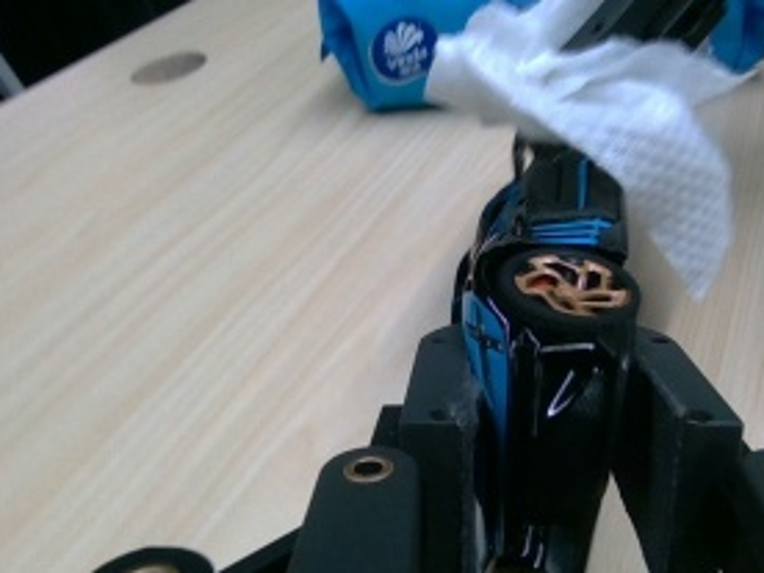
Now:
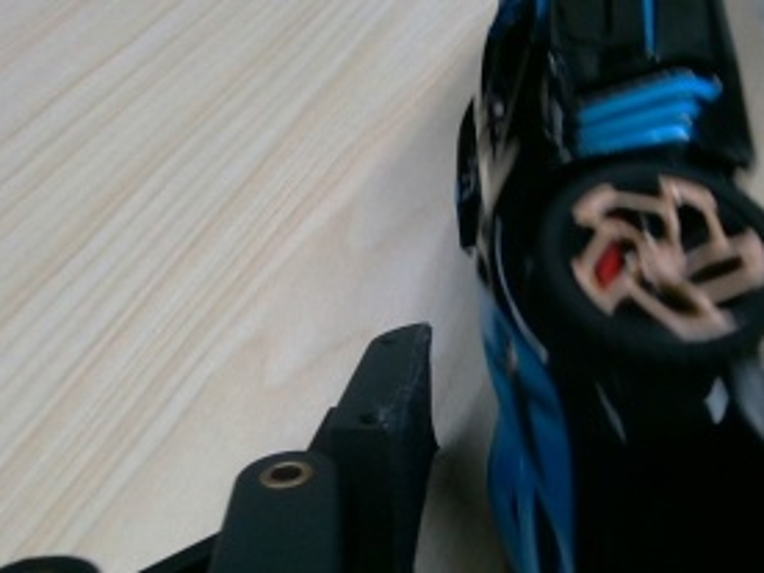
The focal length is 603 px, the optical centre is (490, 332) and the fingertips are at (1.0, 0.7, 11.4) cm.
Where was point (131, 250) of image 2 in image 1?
[213, 368]
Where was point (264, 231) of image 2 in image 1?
[310, 352]
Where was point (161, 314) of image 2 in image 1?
[236, 413]
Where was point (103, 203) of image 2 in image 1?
[193, 334]
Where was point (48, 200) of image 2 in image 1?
[152, 332]
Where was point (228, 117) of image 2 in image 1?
[283, 270]
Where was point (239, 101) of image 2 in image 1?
[291, 258]
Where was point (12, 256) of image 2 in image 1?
[126, 372]
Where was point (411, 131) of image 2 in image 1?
[417, 281]
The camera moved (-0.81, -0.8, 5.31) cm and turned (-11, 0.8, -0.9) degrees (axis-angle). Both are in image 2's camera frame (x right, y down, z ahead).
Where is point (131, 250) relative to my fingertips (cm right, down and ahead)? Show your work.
In image 1: (213, 368)
Lens distortion: small
With the camera's turn undone = (213, 368) rotated by (11, -0.8, 0.9) degrees = (201, 247)
Parallax in x = 201 - 131 = 70 px
Pixels from centre = 201 - 490 = -289 px
Depth = (focal length × move right - pixels from centre × move ahead) / parallax = (603 × (-0.81) - (-289) × 5.31) / 70 = (-488.43 - (-1534.59)) / 70 = 1046.16 / 70 = 14.9 cm
Right of the camera = (x - centre x) × depth / focal length = (131 - 490) × 14.9 / 603 = -8.9 cm
Down from the camera = (y - centre y) × depth / focal length = (250 - 332) × 14.9 / 603 = -2.0 cm
Offset = (right, down, depth) - fingertips = (-8.9, -2.0, 14.9) - (1.0, 0.7, 11.4) = (-9.9, -2.7, 3.5) cm
Would closing now pinch that exact spot? no
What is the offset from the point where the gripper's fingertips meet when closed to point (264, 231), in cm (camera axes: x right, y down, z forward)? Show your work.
In image 1: (310, 352)
Lens distortion: small
With the camera's turn undone = (310, 352) rotated by (11, -0.8, 0.9) degrees = (299, 232)
Parallax in x = 299 - 264 = 35 px
Pixels from centre = 299 - 490 = -191 px
Depth = (focal length × move right - pixels from centre × move ahead) / parallax = (603 × (-0.81) - (-191) × 5.31) / 35 = (-488.43 - (-1014.21)) / 35 = 525.78 / 35 = 15.0 cm
Right of the camera = (x - centre x) × depth / focal length = (264 - 490) × 15.0 / 603 = -5.6 cm
Down from the camera = (y - centre y) × depth / focal length = (231 - 332) × 15.0 / 603 = -2.5 cm
Offset = (right, down, depth) - fingertips = (-5.6, -2.5, 15.0) - (1.0, 0.7, 11.4) = (-6.6, -3.2, 3.6) cm
Would closing now pinch that exact spot? no
